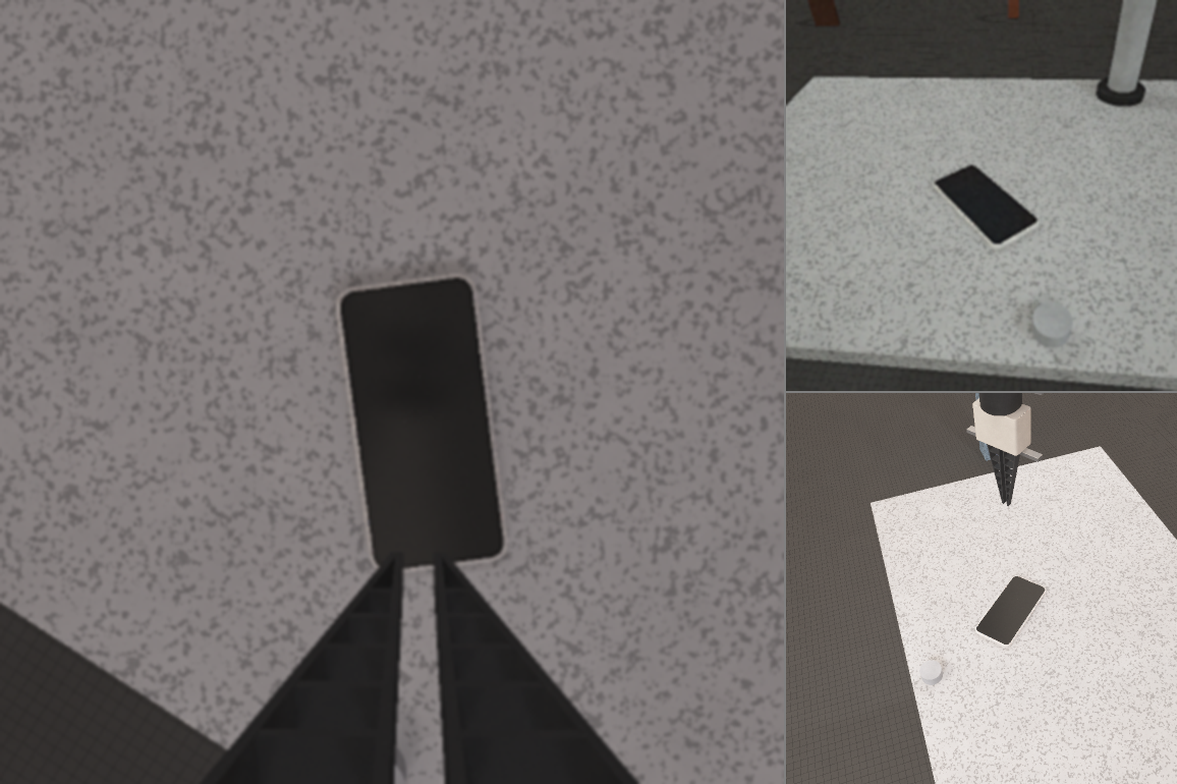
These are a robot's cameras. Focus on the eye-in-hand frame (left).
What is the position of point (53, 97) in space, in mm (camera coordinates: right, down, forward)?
(-182, -158, 429)

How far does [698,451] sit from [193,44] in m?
0.349

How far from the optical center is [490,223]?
1.397 ft

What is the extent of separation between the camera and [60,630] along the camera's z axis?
0.446 m

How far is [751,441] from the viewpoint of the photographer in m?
0.428

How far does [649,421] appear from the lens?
429 mm

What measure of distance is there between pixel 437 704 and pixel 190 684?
139 millimetres

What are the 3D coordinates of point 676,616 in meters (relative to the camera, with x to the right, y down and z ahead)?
(0.157, 0.124, 0.435)

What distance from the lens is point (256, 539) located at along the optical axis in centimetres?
44.0

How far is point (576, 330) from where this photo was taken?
428 mm

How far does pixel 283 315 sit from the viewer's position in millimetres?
432

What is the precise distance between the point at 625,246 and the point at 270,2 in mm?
229

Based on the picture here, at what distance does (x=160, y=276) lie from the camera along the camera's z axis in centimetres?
43.3

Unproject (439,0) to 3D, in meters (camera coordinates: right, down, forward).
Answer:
(0.025, -0.206, 0.420)

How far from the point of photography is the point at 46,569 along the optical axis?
0.444 m
